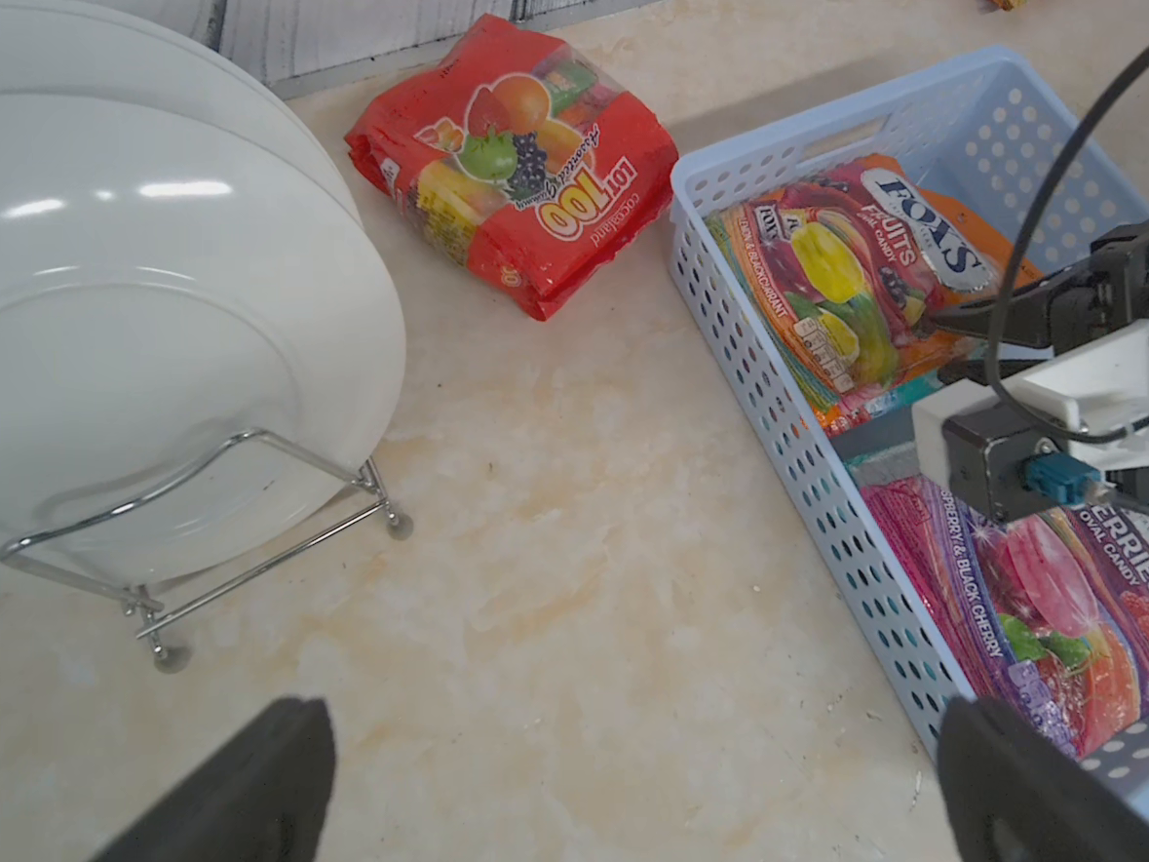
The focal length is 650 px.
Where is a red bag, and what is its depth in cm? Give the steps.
Position in the image: (518, 157)
Edges: (434, 69), (614, 254)
Apparent span = √((614 − 434)² + (254 − 69)²) = 258 px
True span ≈ 15.3 cm
Depth = focal length × true span / apparent span = 650 × 15.3 / 258 = 38.5 cm
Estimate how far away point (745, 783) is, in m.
0.315
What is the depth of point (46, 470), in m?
0.221
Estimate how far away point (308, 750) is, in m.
0.087
